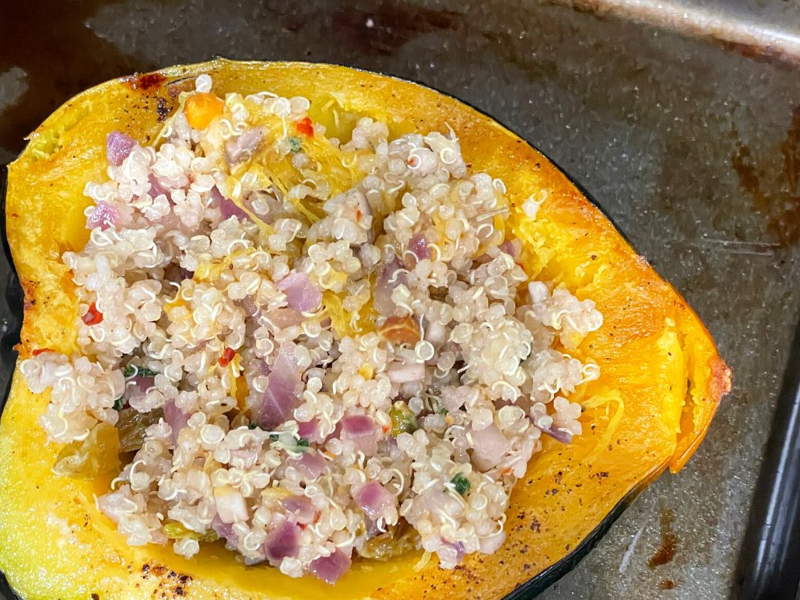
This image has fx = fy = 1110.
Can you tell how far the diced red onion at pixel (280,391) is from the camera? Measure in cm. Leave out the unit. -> 20.5
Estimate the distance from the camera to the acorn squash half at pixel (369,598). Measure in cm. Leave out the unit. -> 20.3
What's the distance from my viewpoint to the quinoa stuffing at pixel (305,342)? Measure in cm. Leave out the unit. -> 20.8
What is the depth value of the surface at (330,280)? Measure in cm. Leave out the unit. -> 20.3
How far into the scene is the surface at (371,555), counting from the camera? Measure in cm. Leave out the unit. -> 21.1
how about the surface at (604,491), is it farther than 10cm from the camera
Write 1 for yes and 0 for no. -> 1
